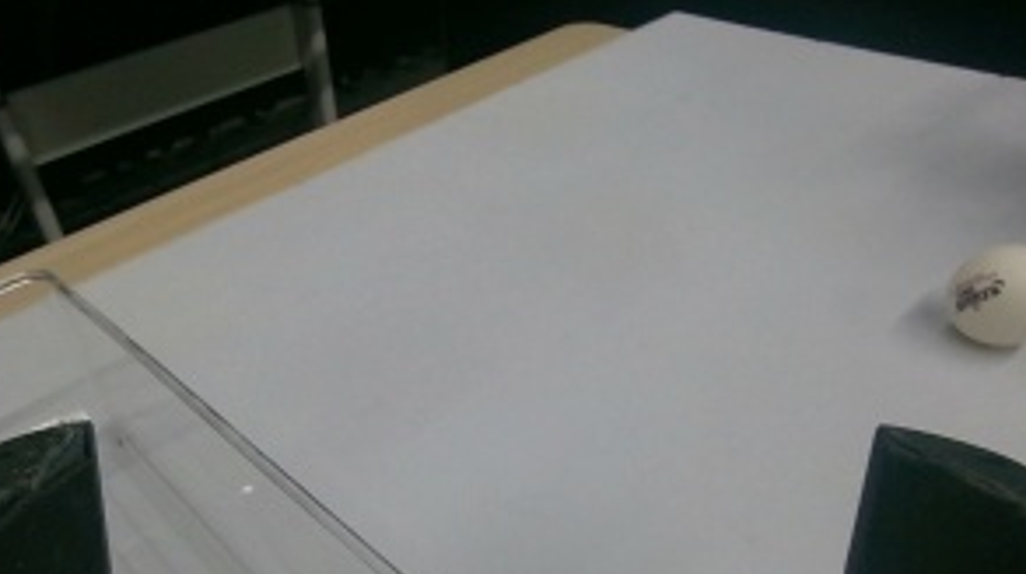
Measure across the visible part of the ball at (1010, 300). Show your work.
Physical size: about 4.0 cm
Endpoints: (1010, 246), (1010, 348)
Size in pixels = 348 - 246 = 102 px
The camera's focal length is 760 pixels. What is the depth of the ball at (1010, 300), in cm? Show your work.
Depth = focal length * physical size / size in pixels = 760 * 4.0 / 102 = 29.8 cm
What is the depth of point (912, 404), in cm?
29.5
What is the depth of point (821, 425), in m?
0.291
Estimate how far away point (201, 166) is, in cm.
207.8
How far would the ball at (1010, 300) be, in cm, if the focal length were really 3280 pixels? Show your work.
Depth = focal length * physical size / size in pixels = 3280 * 4.0 / 102 = 128.6 cm
